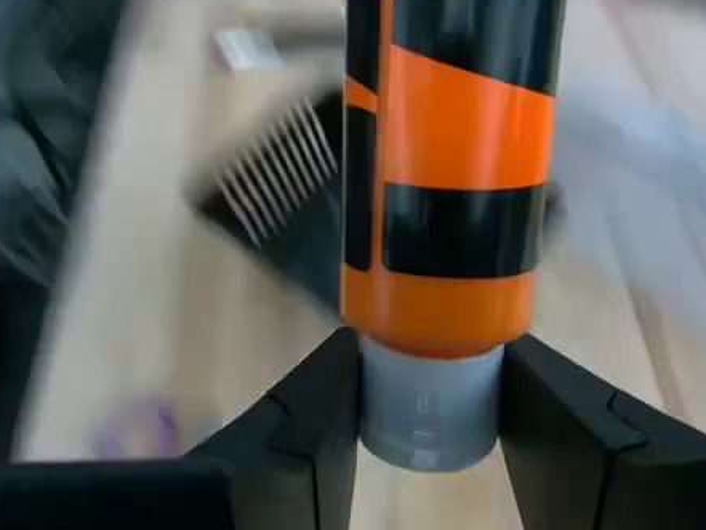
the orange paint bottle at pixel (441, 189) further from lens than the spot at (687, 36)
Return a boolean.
false
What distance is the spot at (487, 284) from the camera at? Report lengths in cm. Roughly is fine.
It's about 8 cm away.
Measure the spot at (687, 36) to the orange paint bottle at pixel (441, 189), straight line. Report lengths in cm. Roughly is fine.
Roughly 39 cm.
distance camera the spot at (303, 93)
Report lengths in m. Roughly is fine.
Estimated at 0.37 m.
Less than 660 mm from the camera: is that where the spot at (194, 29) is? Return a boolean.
true
